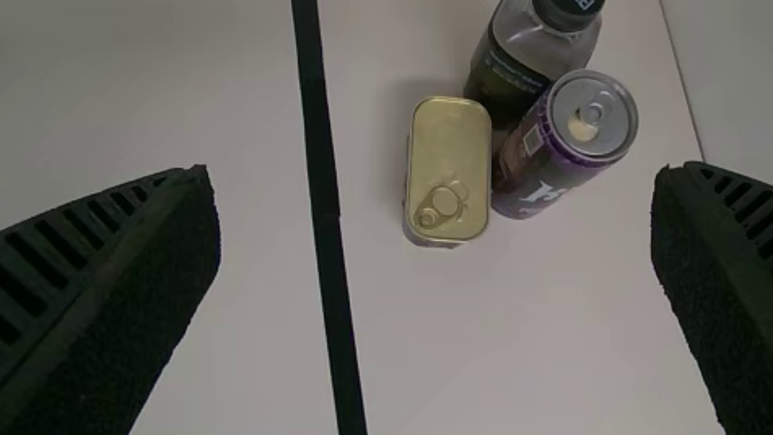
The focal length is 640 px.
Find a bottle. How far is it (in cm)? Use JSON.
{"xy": [542, 31], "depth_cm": 37.9}
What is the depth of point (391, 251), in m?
0.455
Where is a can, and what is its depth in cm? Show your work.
Position in the image: (580, 129)
Opposite edges: (532, 107), (582, 181)
Span in the image = sqrt((582 - 532)**2 + (181 - 107)**2) = 89 px
Actual span ~ 5.1 cm
Distance = focal length * actual span / span in the image = 640 * 5.1 / 89 = 36.7 cm
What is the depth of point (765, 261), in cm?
8.2
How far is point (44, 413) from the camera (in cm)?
6.4
